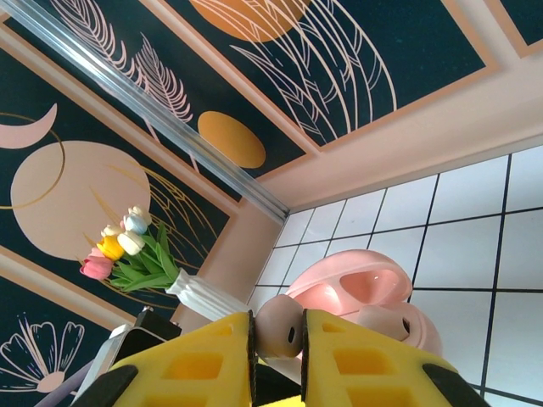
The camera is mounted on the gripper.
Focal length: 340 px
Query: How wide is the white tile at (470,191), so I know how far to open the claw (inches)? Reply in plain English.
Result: A grasp on the white tile at (470,191) requires a jaw opening of about 3.5 inches.
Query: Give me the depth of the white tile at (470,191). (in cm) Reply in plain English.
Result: From the lens, the white tile at (470,191) is about 45.4 centimeters away.
